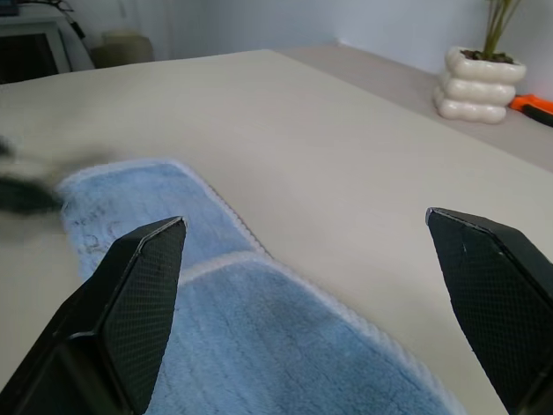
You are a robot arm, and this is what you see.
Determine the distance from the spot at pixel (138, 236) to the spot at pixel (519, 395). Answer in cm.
Around 8 centimetres.

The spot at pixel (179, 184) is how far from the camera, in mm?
Around 308 millimetres.

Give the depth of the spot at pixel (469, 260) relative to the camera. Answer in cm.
Around 8 centimetres.

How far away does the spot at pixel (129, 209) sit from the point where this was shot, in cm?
Around 27 centimetres.

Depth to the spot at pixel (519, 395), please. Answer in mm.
Around 64 millimetres.

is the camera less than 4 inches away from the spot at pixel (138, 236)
Yes.

